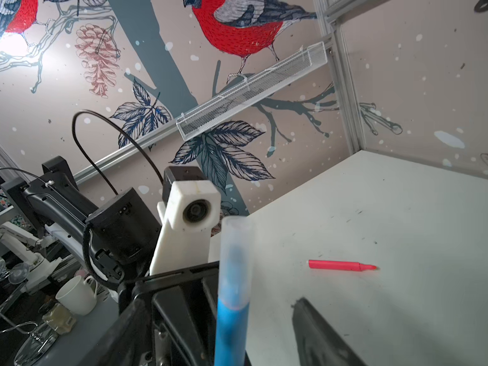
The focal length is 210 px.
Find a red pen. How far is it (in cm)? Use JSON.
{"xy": [317, 264], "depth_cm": 44.8}
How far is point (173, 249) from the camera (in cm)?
17.0
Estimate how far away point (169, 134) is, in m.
0.680
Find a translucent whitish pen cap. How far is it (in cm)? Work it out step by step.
Position in the image: (236, 257)
Endpoints: (219, 262), (253, 263)
Span in pixels = √((253 − 219)² + (263 − 262)²) = 34 px
Real span ≈ 1.4 cm
Distance = focal length × real span / span in pixels = 210 × 1.4 / 34 = 8.6 cm
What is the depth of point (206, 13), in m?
0.602
